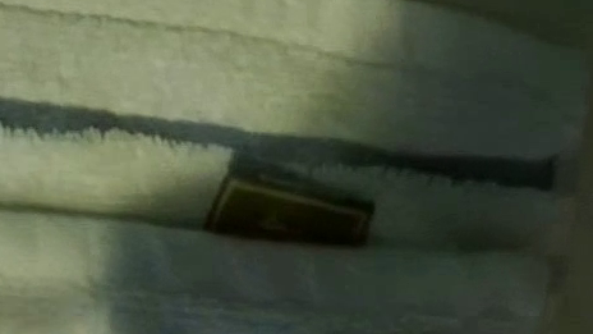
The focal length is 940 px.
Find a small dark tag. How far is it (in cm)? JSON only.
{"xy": [274, 205], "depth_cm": 19.9}
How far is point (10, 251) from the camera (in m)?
0.195
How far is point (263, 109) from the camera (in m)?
0.196
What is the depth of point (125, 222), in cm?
19.4
